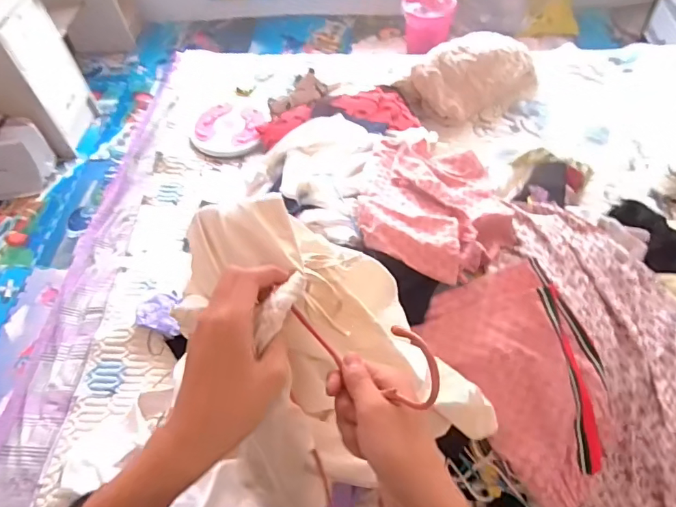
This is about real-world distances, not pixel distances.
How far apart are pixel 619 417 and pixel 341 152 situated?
0.820 m

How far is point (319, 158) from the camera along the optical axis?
3.939 feet

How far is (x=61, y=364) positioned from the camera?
44.10 inches

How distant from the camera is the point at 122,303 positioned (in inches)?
47.02

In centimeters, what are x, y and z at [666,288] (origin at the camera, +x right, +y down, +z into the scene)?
(73.5, 7.7, 107.8)

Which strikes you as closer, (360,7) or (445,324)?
(445,324)

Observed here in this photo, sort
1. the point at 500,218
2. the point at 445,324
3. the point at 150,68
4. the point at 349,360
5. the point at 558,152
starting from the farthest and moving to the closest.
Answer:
the point at 150,68, the point at 558,152, the point at 500,218, the point at 445,324, the point at 349,360

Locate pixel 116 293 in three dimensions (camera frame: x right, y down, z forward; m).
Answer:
(-0.558, 0.101, 1.213)

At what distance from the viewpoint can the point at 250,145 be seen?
4.858ft

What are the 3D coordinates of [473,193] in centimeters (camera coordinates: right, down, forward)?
(31.3, -14.0, 111.1)

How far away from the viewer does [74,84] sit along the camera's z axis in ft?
6.671

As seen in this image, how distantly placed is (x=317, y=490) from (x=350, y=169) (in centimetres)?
80.1

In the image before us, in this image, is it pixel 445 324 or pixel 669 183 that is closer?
pixel 445 324

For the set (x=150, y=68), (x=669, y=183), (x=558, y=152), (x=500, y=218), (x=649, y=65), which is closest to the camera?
(x=500, y=218)

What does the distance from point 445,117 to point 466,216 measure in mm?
591

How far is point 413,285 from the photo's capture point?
0.932 metres

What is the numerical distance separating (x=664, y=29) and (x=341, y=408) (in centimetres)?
251.0

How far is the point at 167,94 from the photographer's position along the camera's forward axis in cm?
157.3

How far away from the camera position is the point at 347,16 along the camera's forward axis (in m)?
2.630

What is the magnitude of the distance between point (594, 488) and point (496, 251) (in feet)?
1.548

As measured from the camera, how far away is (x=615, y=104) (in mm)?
1511

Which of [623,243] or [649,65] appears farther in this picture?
[649,65]

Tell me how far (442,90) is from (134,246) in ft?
3.251
